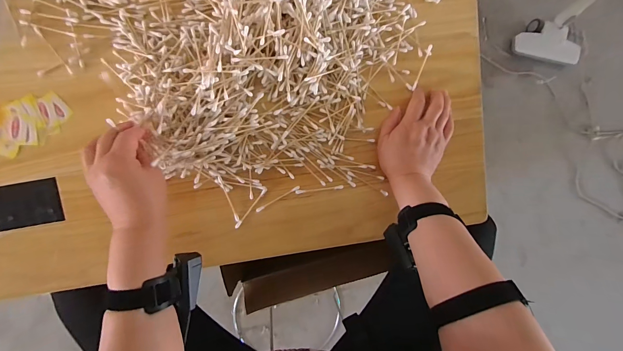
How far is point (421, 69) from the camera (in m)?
0.468
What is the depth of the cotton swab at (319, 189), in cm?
46.5
